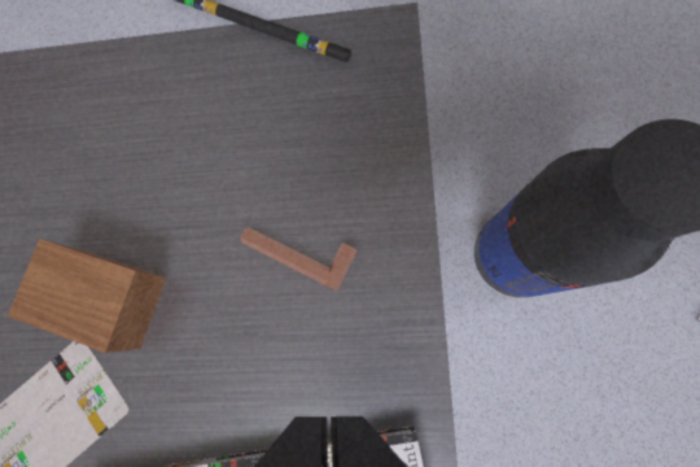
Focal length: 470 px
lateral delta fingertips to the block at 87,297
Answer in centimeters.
Left 12.3 cm.
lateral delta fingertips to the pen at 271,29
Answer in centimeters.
Left 3.4 cm.
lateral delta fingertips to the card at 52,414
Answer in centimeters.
Left 15.7 cm.
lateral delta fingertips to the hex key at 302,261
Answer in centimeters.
Left 1.3 cm.
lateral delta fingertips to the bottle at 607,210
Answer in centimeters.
Right 7.5 cm.
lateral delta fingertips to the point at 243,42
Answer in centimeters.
Left 5.3 cm.
